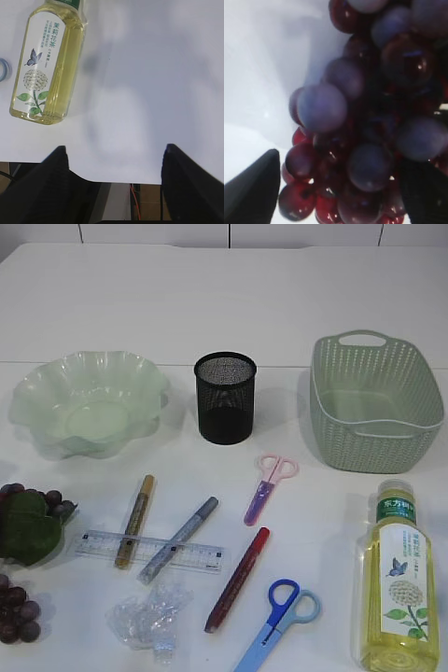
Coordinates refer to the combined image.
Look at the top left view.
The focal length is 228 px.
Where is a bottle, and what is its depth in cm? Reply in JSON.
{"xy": [50, 65], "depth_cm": 26.3}
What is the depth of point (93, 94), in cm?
32.1
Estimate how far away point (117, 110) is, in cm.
31.9
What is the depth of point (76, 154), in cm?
32.8
